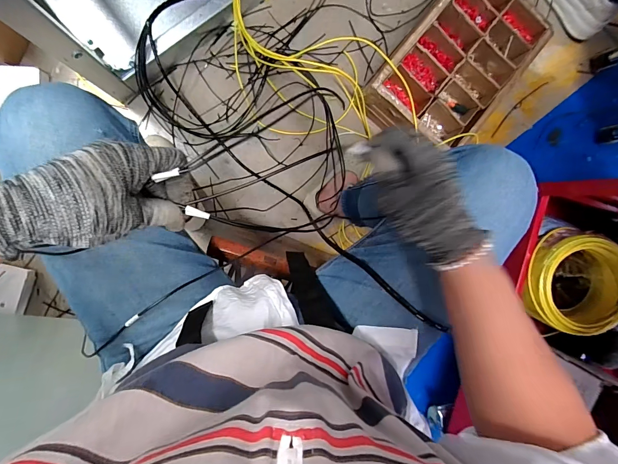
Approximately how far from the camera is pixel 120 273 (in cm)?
34.5

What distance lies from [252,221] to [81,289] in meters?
0.462

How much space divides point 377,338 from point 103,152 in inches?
13.82

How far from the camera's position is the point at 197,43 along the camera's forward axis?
2.307ft

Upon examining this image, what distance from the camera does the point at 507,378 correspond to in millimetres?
275

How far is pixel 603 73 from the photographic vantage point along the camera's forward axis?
833 millimetres

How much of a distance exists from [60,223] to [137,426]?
5.34 inches

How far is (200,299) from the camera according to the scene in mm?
411

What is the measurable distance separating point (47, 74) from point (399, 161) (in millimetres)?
791

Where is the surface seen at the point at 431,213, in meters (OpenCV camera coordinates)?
(0.099, -0.016, 0.269)

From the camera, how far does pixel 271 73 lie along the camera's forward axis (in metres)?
0.748

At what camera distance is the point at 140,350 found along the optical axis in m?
0.382

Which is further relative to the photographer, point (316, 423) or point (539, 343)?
point (539, 343)

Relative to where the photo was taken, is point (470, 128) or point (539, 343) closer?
point (539, 343)

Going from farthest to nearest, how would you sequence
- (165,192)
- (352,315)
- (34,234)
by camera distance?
(352,315)
(165,192)
(34,234)

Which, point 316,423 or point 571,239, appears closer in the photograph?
point 316,423

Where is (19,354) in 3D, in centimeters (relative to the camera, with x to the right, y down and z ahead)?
(-62.4, 26.3, 70.4)

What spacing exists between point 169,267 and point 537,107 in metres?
0.947

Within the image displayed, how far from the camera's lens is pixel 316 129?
2.541 feet

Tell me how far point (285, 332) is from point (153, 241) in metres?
0.191

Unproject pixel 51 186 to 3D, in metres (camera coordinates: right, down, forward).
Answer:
(-0.163, -0.029, 0.202)

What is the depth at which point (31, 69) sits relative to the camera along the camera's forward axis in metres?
0.651

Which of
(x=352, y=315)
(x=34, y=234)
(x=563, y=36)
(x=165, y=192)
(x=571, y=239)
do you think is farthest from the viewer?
(x=563, y=36)
